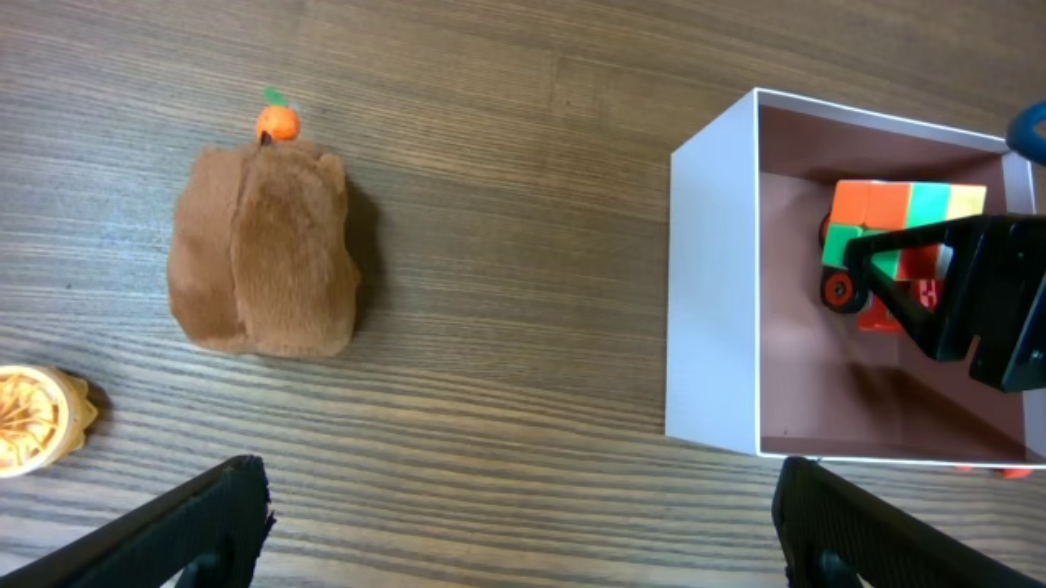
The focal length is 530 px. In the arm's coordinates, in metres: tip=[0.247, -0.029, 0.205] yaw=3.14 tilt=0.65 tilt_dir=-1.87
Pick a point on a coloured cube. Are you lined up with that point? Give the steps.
Coloured cube: pixel (840, 231)
Where the gripper would land if it went straight down: (440, 412)
Offset right in the picture ≈ 0.234 m
Offset up in the picture ≈ 0.109 m
Picture right, in the arm's axes = (cos(yaw), sin(yaw)) = (cos(3.14), sin(3.14)) = (-1.000, 0.002)
Picture up, in the arm's axes = (-sin(yaw), cos(yaw)) = (-0.002, -1.000)
Move = offset right * picture right + offset up * picture up = 0.234 * (-1.000, 0.002) + 0.109 * (-0.002, -1.000) = (-0.234, -0.109) m
Target = tip + move = (0.247, -0.029) + (-0.234, -0.109) = (0.013, -0.138) m
Distance to move = sqrt((-0.234)^2 + (-0.109)^2) = 0.258 m
Lined up (within 0.02 m)? 0.258 >= 0.02, so no
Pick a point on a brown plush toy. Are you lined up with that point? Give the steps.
Brown plush toy: pixel (263, 275)
Where the gripper would land if it went straight down: (440, 412)
Offset right in the picture ≈ -0.080 m
Offset up in the picture ≈ 0.060 m
Picture right, in the arm's axes = (cos(yaw), sin(yaw)) = (cos(3.14), sin(3.14)) = (-1.000, 0.002)
Picture up, in the arm's axes = (-sin(yaw), cos(yaw)) = (-0.002, -1.000)
Move = offset right * picture right + offset up * picture up = -0.080 * (-1.000, 0.002) + 0.060 * (-0.002, -1.000) = (0.080, -0.060) m
Target = tip + move = (0.247, -0.029) + (0.080, -0.060) = (0.327, -0.089) m
Distance to move = sqrt(0.080^2 + (-0.060)^2) = 0.100 m
Lined up (within 0.02 m)? 0.100 >= 0.02, so no
